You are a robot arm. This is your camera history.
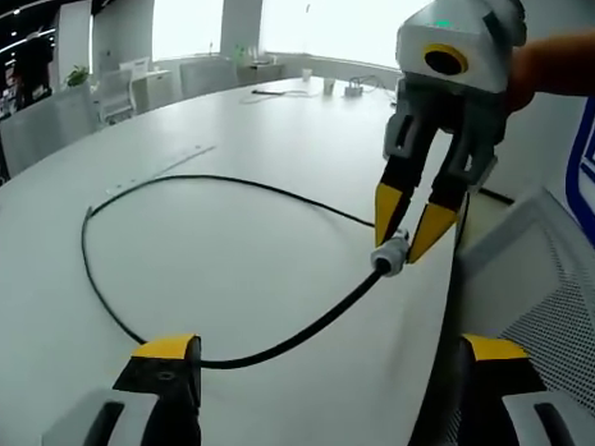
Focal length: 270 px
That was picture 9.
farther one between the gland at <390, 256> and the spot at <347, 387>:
spot at <347, 387>
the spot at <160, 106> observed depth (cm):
312.4
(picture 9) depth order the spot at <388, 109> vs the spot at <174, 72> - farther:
spot at <174, 72>
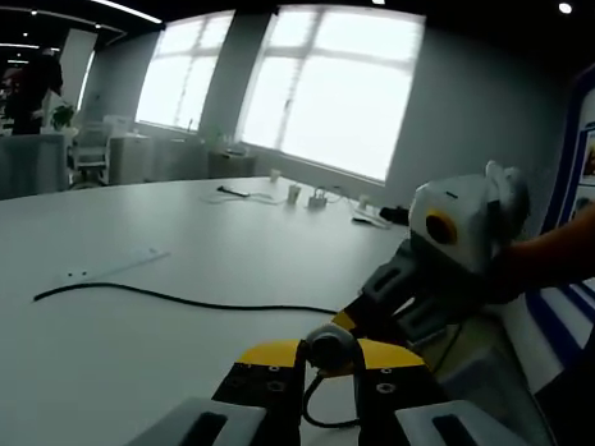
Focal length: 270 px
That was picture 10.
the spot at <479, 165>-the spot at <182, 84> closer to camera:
spot at <479, 165>
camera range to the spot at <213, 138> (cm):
315.1
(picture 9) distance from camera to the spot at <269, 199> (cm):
46.2
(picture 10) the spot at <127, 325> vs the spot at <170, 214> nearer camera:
spot at <127, 325>
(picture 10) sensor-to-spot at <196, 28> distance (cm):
333.4
